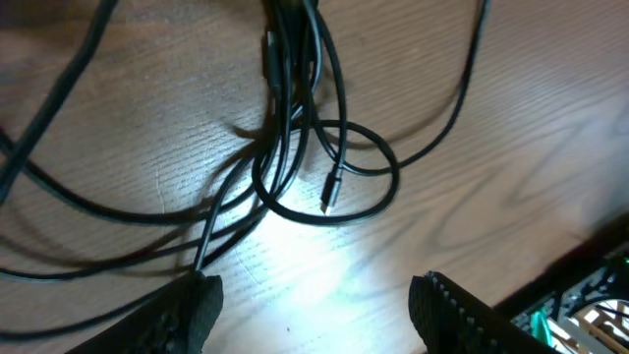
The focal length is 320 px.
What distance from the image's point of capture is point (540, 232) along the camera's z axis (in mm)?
354

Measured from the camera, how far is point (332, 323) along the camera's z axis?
27.4 centimetres

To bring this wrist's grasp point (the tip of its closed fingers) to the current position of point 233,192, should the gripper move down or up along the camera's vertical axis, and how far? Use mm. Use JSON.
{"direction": "up", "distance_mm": 25}

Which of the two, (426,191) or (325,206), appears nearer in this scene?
(325,206)

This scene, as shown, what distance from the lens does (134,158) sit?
0.525ft

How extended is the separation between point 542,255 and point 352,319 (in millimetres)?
258

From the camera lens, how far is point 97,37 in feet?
0.443

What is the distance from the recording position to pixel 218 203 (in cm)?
18.1

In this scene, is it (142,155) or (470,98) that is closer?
(142,155)

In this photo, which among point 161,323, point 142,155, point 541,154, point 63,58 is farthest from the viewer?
point 541,154

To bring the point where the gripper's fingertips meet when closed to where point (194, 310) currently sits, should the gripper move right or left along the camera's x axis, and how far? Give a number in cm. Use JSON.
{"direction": "left", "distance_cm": 3.2}

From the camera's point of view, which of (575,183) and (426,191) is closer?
(426,191)

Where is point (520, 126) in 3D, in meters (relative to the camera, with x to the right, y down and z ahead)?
(0.173, -0.043, 0.269)

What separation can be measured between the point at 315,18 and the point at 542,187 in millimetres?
296

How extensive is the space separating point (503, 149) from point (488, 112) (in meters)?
0.046

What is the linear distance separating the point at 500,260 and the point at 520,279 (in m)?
0.067

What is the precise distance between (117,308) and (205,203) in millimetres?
84

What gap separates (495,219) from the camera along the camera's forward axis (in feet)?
1.017

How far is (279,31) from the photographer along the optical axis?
15.5cm

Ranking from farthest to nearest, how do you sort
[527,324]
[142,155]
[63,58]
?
[527,324], [142,155], [63,58]

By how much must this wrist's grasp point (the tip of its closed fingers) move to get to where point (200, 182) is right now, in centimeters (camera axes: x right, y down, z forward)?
(-6.4, -3.1, 8.3)

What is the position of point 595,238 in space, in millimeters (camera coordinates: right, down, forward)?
(370, 81, 420)

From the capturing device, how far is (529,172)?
11.84 inches

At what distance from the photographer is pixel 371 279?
0.889 ft

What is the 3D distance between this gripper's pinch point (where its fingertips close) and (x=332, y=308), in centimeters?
18.8

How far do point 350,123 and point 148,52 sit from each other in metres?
0.106

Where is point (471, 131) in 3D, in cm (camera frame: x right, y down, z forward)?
(12.0, -3.6, 24.8)
